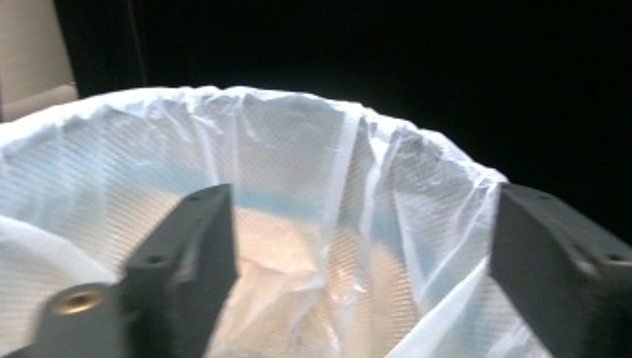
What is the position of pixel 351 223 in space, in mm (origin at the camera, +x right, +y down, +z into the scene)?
(23, 28, 264)

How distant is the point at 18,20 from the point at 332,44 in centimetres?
104.9

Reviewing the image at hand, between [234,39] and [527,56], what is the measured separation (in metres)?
0.847

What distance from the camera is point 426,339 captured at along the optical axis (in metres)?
0.205

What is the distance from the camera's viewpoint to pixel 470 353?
19.4 centimetres

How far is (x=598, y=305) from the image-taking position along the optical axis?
0.067m

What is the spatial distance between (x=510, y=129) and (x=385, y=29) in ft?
1.349

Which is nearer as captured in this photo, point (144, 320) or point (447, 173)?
point (144, 320)

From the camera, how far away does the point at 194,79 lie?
1.469 m

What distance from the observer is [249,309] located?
0.979 ft

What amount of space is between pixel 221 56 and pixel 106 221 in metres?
1.241

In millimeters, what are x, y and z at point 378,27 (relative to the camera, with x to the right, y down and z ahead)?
(165, -400, 1098)

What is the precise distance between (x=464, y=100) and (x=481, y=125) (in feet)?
0.262

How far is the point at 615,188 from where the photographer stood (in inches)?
39.22

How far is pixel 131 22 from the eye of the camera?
1363 millimetres

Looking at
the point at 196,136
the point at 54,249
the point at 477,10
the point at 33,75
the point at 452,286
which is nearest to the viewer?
the point at 54,249

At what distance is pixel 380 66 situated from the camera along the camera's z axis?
113.4 centimetres

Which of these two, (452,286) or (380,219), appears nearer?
(452,286)

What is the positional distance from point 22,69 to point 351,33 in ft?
3.773

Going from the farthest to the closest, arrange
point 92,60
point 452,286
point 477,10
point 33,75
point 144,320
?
1. point 33,75
2. point 92,60
3. point 477,10
4. point 452,286
5. point 144,320

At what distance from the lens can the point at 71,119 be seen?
0.624ft

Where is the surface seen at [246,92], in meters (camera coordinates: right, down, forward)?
(-0.040, -0.049, 0.239)

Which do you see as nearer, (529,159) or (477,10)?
(477,10)
